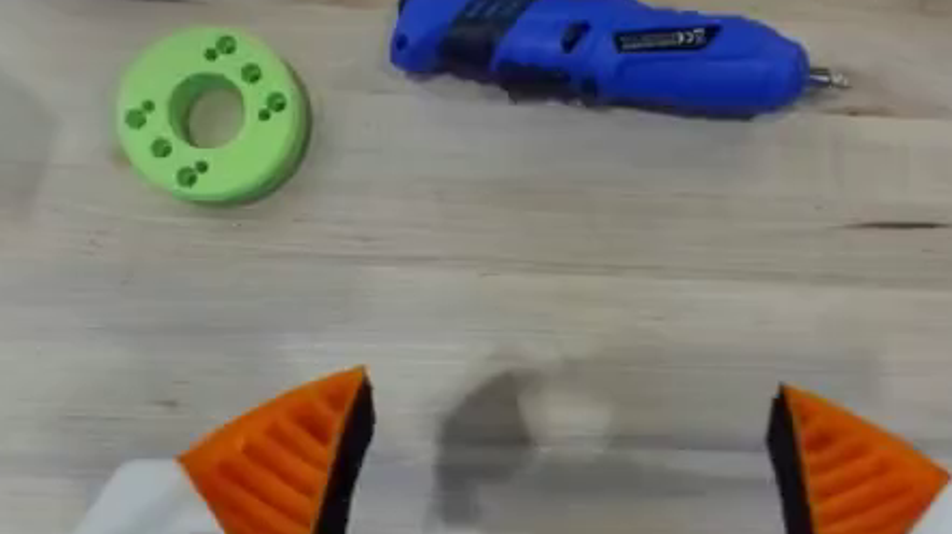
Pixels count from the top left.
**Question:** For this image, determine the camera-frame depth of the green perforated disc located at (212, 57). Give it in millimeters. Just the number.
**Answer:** 396

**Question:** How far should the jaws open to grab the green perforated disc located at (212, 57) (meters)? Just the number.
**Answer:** 0.093

